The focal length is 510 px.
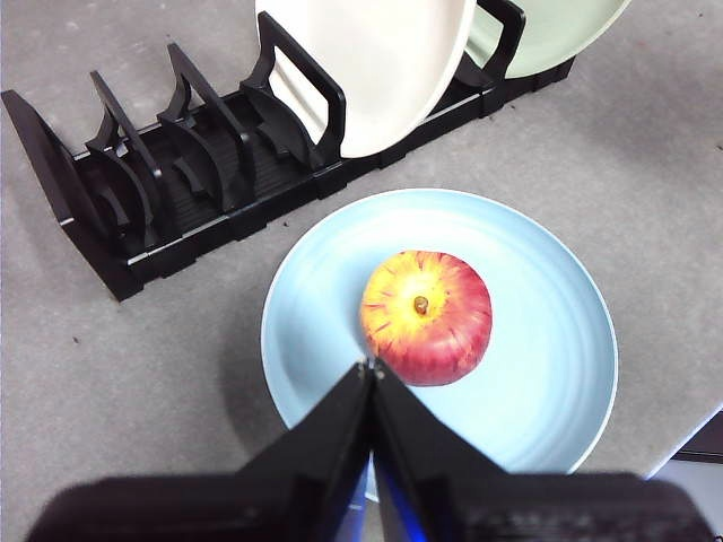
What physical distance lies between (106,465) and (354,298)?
0.166 m

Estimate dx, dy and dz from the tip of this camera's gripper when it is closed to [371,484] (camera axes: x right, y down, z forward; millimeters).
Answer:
(1, 78, 120)

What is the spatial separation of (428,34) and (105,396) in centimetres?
28.3

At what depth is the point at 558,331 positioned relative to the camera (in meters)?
0.316

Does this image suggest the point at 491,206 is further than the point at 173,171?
No

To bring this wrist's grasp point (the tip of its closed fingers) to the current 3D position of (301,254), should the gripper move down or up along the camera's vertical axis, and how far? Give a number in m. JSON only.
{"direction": "up", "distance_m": 0.038}

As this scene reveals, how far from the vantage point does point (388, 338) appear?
27.6 centimetres

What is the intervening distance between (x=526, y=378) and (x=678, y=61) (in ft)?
1.175

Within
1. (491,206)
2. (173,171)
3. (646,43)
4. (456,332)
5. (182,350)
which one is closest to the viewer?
(456,332)

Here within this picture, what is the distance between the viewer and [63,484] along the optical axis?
0.269m

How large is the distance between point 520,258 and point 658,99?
225 millimetres

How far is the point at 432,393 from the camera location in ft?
0.977

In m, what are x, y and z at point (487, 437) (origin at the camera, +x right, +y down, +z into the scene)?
(0.065, 0.092, 0.286)

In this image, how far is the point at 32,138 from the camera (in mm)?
294

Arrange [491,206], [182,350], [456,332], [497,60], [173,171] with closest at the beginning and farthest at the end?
[456,332]
[182,350]
[491,206]
[173,171]
[497,60]

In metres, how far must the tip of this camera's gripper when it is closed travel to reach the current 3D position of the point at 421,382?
0.155

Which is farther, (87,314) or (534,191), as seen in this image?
(534,191)

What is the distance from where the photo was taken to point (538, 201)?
0.379m

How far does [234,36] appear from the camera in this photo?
474 millimetres

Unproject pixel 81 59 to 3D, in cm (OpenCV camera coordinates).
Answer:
(-25.2, -18.6, 45.0)

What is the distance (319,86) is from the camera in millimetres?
337

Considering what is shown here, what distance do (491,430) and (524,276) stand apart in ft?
0.343

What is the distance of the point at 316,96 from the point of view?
384mm

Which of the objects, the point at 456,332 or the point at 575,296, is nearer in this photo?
the point at 456,332

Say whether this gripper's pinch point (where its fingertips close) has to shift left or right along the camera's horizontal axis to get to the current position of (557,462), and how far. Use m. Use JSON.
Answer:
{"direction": "right", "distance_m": 0.098}

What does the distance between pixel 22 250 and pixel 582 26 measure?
42.1 cm

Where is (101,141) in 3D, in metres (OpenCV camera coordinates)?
(-0.186, -0.090, 0.356)
